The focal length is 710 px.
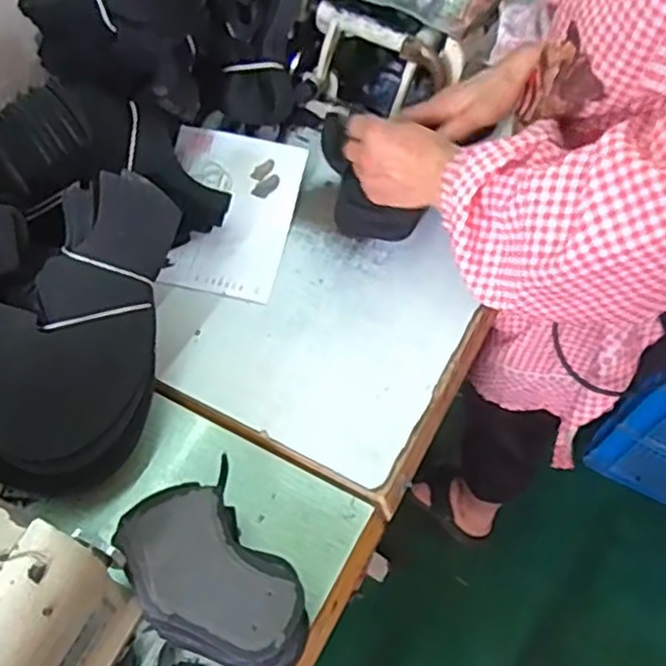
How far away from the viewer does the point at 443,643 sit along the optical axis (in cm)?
123.3

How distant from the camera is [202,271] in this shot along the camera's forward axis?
2.396 ft

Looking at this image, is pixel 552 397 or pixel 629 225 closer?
pixel 629 225

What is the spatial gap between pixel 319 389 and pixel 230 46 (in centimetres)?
42.4

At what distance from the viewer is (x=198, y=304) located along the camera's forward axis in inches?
27.84

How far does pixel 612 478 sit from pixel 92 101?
1199 millimetres

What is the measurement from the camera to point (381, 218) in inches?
30.49

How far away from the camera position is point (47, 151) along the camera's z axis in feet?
1.999

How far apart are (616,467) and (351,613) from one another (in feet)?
2.024

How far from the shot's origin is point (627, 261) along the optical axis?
50.9cm

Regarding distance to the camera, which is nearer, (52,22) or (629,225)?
(629,225)

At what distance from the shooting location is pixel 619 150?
0.499 m

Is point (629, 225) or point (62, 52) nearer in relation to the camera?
point (629, 225)

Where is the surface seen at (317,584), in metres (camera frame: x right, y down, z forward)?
(-0.013, 0.205, 0.558)

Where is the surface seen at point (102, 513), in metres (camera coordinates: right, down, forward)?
(-0.196, 0.154, 0.575)

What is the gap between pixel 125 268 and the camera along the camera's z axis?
606mm

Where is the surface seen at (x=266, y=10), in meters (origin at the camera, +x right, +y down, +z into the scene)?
(-0.074, -0.332, 0.798)

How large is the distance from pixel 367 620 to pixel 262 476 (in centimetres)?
73.7

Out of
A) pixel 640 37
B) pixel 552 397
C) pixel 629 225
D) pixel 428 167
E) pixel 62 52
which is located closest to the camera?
pixel 629 225

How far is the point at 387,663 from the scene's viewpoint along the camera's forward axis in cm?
120.5

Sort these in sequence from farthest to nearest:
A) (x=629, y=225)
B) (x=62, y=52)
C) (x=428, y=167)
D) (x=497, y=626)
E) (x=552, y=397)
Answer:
1. (x=497, y=626)
2. (x=552, y=397)
3. (x=62, y=52)
4. (x=428, y=167)
5. (x=629, y=225)

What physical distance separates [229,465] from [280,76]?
44.4 cm

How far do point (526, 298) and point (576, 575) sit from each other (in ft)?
3.165
